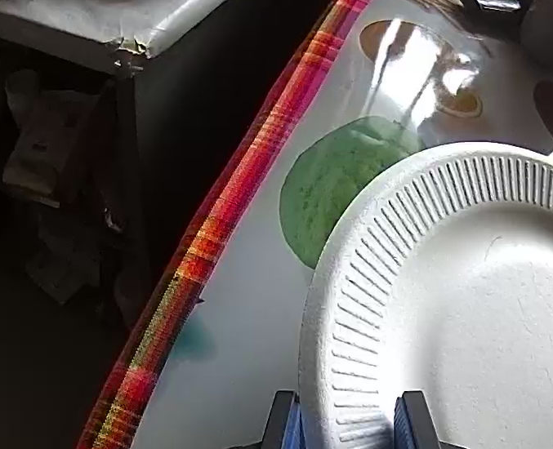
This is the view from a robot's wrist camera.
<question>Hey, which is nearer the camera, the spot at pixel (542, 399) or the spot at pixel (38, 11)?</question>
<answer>The spot at pixel (542, 399)</answer>
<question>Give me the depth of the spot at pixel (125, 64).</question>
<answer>25 centimeters</answer>
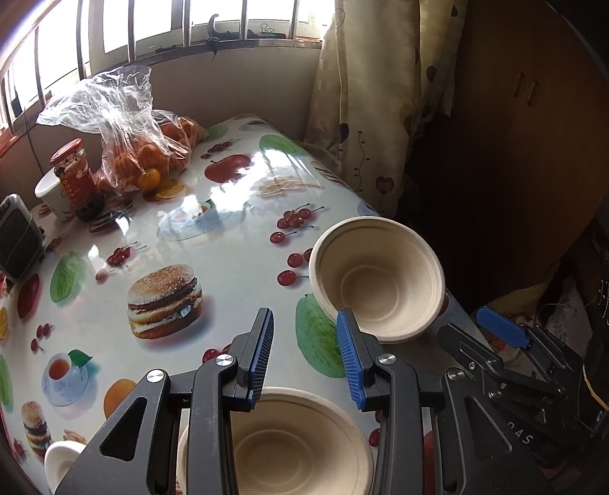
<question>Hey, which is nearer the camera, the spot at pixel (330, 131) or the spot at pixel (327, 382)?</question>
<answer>The spot at pixel (327, 382)</answer>
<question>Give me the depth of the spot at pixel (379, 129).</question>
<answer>41 centimeters</answer>
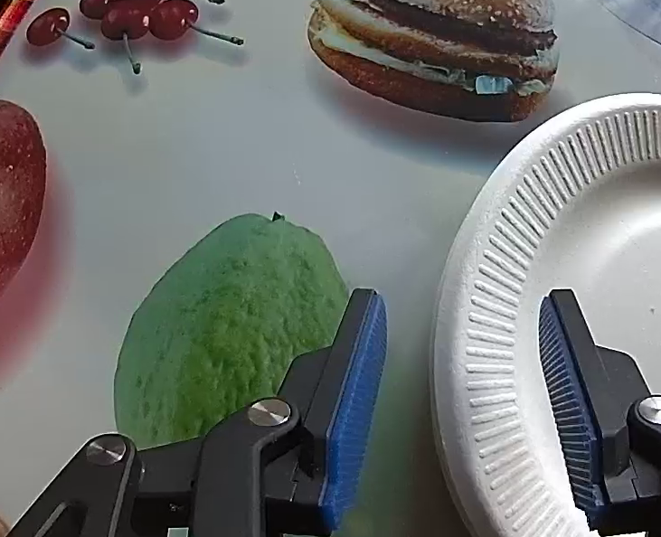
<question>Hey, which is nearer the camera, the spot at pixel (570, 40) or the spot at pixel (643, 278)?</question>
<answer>The spot at pixel (643, 278)</answer>
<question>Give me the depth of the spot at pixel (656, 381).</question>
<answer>15 centimeters</answer>
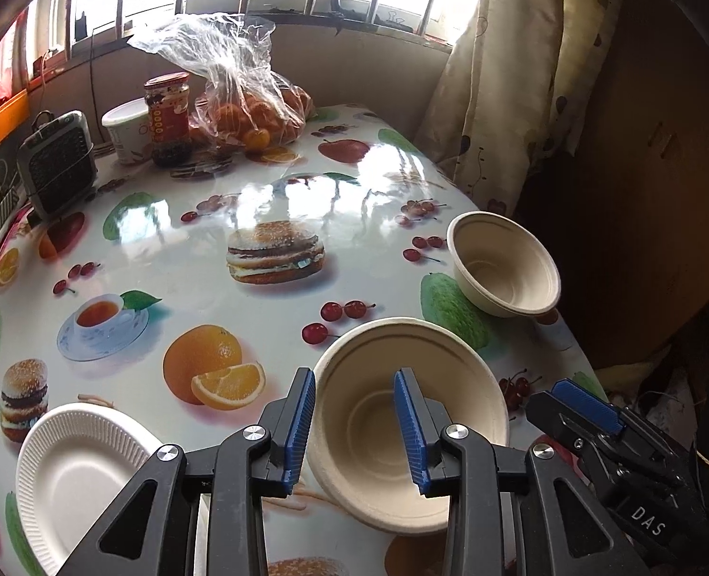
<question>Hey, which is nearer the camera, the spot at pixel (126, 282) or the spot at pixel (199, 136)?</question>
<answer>The spot at pixel (126, 282)</answer>
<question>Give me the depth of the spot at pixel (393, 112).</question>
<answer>66 centimeters</answer>
